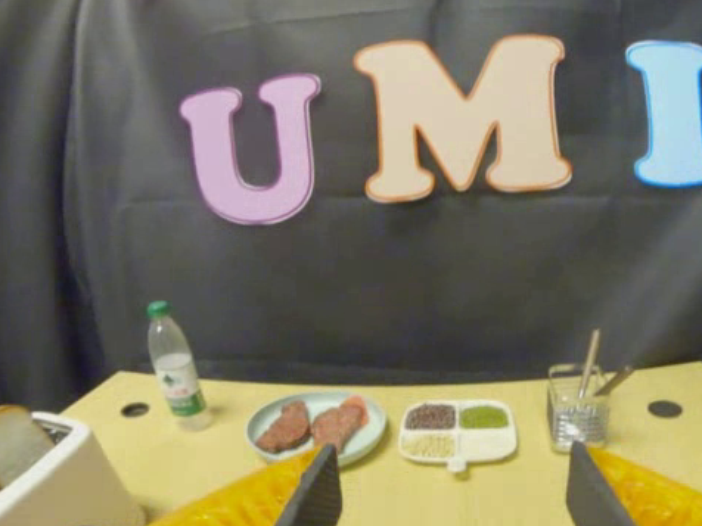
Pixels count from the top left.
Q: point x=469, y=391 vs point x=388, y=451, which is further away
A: Point x=469, y=391 is further away.
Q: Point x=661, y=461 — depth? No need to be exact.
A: That's 47 centimetres.
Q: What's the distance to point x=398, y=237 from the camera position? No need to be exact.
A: 85 centimetres or so.
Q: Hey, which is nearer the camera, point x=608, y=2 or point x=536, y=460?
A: Point x=536, y=460, it seems.
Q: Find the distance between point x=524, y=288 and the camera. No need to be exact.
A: Approximately 81 centimetres.
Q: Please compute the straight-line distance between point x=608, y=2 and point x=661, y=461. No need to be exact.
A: About 86 centimetres, straight-line.
